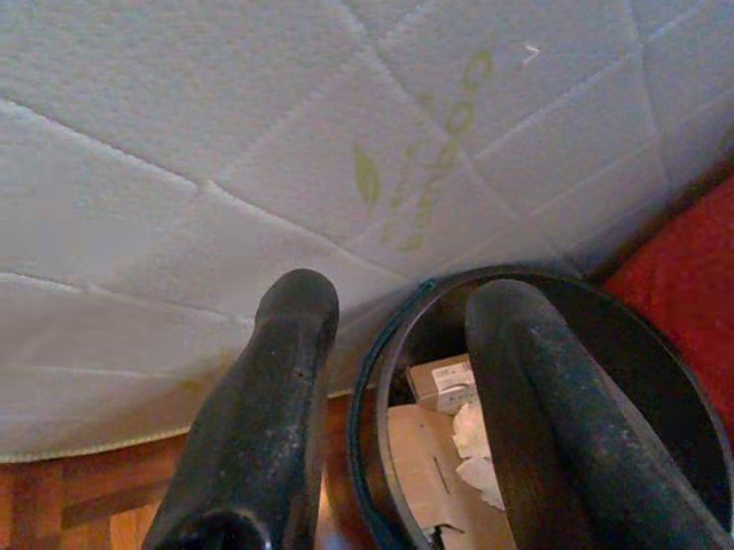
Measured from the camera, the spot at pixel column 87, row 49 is 16 centimeters away.
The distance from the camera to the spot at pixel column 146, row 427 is 51 centimeters.
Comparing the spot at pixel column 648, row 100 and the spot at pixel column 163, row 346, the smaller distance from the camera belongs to the spot at pixel column 648, row 100.
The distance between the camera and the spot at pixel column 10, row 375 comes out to 33 centimeters.
